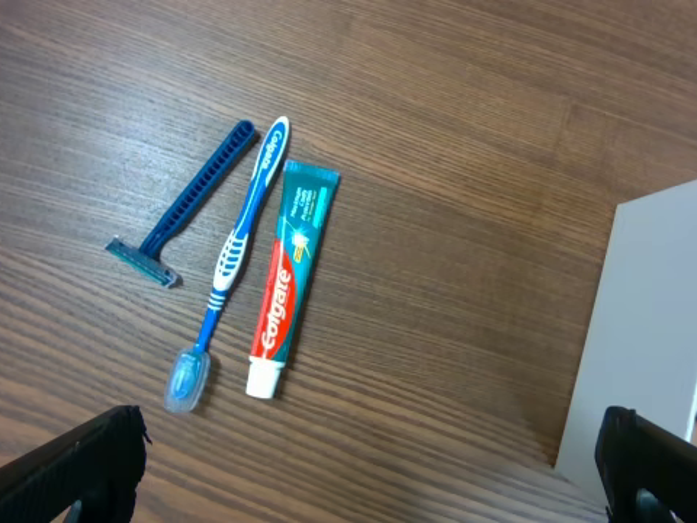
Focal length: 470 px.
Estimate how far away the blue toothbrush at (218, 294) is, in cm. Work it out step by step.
Real span: about 18.8 cm
Edge pixels: (176, 411), (283, 116)
Span in pixels = sqrt((283 - 176)^2 + (411 - 116)^2) = 314 px
Depth = focal length * real span / span in pixels = 470 * 18.8 / 314 = 28.1 cm
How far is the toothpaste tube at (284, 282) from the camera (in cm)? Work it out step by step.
Real span: about 14.4 cm
Edge pixels: (256, 397), (313, 166)
Span in pixels = sqrt((313 - 256)^2 + (397 - 166)^2) = 238 px
Depth = focal length * real span / span in pixels = 470 * 14.4 / 238 = 28.4 cm
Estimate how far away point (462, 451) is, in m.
0.298
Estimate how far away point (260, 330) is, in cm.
27.5
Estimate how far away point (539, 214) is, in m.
0.317
